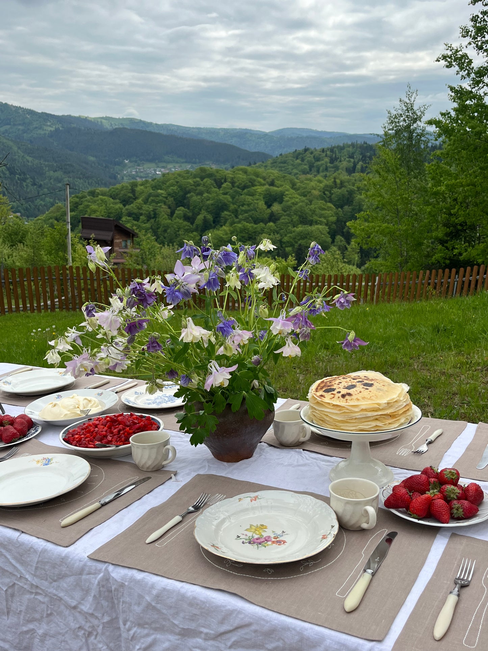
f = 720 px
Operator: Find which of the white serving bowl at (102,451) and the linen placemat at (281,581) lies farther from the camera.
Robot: the white serving bowl
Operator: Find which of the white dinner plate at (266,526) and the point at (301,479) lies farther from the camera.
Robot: the point at (301,479)
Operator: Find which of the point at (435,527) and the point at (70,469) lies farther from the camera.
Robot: the point at (70,469)
